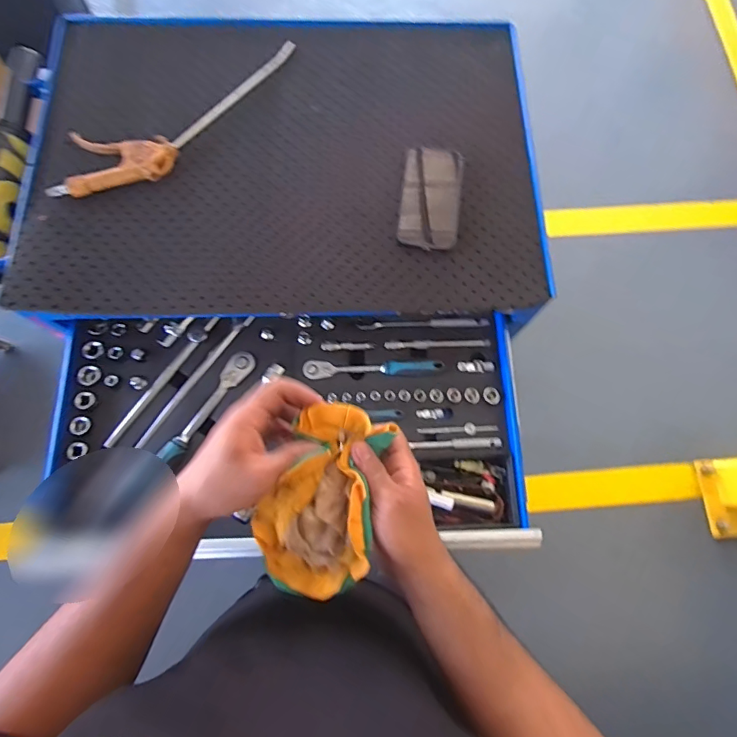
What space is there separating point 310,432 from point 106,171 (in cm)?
48.0

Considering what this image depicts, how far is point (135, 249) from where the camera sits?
606mm

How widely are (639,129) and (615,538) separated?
1.79m

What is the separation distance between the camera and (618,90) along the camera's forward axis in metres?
2.12

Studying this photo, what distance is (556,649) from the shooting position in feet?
5.36

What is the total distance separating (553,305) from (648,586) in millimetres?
1271

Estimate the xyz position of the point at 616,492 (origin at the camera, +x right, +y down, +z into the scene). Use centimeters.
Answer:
(84.9, 42.4, 161.5)

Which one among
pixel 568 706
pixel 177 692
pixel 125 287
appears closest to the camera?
pixel 177 692

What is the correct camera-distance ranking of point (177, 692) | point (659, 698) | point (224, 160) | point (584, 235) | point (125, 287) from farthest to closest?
point (584, 235)
point (659, 698)
point (224, 160)
point (125, 287)
point (177, 692)

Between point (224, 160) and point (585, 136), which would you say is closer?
point (224, 160)

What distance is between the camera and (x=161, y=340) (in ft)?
2.12

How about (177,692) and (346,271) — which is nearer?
(177,692)

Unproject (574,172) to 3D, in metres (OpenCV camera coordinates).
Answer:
(0.995, -0.947, 2.279)

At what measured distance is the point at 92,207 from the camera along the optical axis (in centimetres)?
61.9

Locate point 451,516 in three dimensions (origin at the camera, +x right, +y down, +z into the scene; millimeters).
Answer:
(110, 196, 622)

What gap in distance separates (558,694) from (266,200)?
0.62 metres

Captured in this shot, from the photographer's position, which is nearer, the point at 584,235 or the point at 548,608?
the point at 548,608

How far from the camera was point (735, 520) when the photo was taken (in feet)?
4.82

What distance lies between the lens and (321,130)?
0.66 meters

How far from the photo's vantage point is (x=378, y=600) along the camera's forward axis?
0.43 meters

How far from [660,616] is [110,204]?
1956 mm

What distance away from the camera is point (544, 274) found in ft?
1.98

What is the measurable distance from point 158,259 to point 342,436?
36.6cm
